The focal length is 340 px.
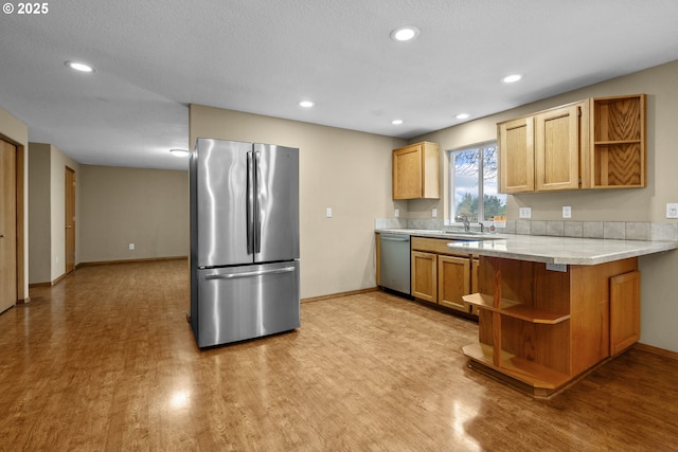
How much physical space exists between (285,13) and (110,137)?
4.40 m

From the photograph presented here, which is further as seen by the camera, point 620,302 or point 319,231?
point 319,231

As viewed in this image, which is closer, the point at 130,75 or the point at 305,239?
the point at 130,75

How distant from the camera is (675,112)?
266 centimetres

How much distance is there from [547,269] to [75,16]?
3361 millimetres

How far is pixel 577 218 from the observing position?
128 inches

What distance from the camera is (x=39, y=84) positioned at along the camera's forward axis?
308cm

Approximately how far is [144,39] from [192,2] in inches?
24.6

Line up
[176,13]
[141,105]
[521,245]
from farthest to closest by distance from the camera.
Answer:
[141,105], [521,245], [176,13]

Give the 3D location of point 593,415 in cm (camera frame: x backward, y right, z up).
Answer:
(-189, 143, -107)

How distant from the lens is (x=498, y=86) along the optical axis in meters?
3.20

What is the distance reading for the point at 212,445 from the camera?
65.8 inches

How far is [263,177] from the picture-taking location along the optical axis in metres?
3.10

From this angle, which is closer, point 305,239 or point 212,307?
point 212,307

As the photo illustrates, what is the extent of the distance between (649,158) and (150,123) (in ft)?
17.4

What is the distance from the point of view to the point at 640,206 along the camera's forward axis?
2852mm

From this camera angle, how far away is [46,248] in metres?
5.35

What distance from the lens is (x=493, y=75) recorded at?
9.70 feet

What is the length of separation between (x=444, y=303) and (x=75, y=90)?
172 inches

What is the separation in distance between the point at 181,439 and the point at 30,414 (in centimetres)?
100

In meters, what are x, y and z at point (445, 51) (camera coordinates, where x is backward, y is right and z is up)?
(-2.53, 0.80, 1.31)

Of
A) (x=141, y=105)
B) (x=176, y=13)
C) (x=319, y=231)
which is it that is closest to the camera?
(x=176, y=13)

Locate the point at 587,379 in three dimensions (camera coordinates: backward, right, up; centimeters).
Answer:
(-231, 170, -105)
